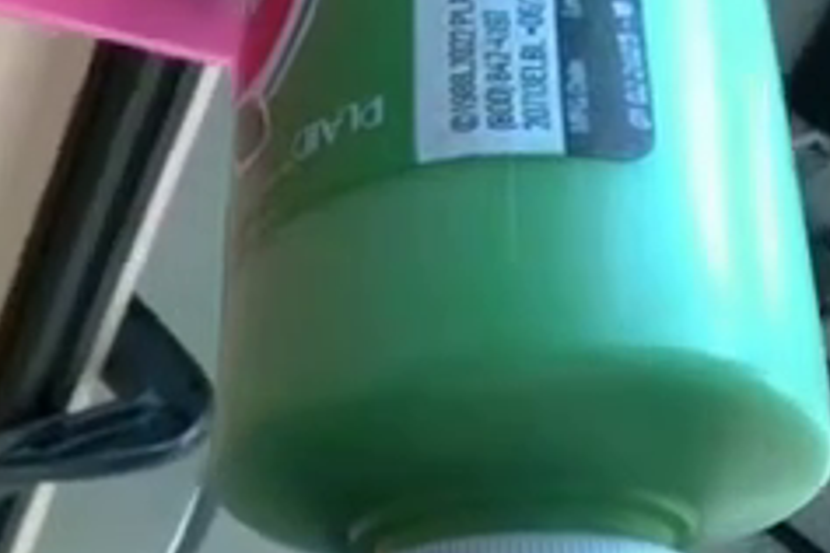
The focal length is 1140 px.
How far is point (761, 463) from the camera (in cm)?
9.1
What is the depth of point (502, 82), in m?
0.087
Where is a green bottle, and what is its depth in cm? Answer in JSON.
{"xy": [523, 411], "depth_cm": 8.2}
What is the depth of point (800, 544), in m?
3.238
